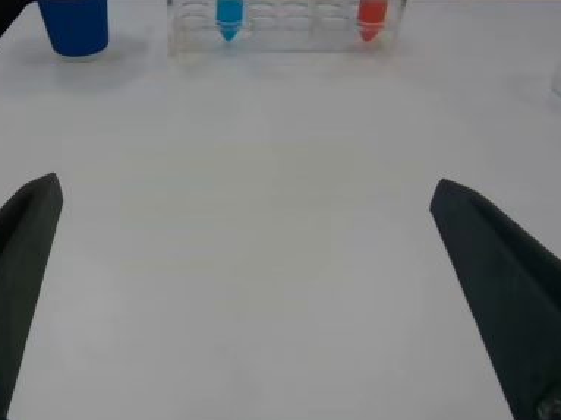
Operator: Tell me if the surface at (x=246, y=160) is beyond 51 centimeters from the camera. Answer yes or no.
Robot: no
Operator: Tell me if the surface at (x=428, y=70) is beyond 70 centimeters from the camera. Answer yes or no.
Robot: no
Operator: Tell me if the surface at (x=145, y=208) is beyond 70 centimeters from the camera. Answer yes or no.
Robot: no
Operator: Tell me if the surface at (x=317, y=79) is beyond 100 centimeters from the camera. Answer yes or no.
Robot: no
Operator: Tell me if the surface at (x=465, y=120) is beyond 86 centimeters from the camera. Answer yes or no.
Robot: no
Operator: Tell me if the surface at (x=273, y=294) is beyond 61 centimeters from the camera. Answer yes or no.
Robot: no
